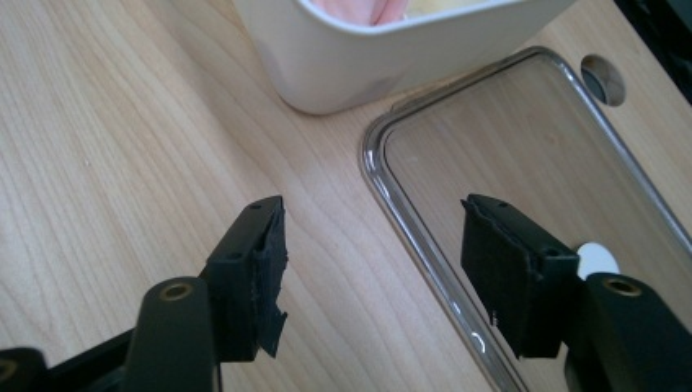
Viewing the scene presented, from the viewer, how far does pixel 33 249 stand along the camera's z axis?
0.143 metres

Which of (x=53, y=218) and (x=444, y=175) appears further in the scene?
(x=444, y=175)

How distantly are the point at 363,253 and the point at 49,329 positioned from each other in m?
0.136

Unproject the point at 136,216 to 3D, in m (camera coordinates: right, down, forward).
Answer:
(-0.094, 0.009, 0.158)

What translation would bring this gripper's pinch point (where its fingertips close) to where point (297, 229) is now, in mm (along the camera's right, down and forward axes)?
(-33, 10, 67)

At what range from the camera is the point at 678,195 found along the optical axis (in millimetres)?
282

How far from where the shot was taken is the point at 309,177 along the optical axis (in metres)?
0.189

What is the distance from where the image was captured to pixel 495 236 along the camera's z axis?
0.082m

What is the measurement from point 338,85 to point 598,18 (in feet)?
0.967

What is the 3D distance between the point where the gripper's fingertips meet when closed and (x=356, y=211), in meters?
0.080

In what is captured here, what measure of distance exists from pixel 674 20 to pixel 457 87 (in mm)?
1994

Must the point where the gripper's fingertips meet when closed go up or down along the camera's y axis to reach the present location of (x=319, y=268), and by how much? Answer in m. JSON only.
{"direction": "down", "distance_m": 0.030}

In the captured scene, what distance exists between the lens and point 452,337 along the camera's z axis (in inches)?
7.45

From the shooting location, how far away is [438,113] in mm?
225

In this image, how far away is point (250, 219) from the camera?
0.086 meters

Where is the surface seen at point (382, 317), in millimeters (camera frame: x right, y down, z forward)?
(19, 62, 180)

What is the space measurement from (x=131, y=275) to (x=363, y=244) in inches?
4.26

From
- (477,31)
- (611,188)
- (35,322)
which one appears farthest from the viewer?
(611,188)

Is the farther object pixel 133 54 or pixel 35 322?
pixel 133 54

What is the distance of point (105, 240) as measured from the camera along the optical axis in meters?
0.152

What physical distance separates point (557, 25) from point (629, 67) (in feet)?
0.264

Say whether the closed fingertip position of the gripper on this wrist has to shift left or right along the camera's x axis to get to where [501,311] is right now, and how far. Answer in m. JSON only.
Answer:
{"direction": "right", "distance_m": 0.026}

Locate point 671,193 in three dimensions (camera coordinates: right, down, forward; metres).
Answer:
(0.260, -0.002, 0.281)

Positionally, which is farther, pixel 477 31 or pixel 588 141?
pixel 588 141

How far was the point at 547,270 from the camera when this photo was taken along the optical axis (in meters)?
0.067

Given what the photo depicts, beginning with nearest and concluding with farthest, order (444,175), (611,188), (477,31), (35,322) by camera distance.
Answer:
(35,322)
(477,31)
(444,175)
(611,188)

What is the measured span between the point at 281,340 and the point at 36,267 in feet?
0.343
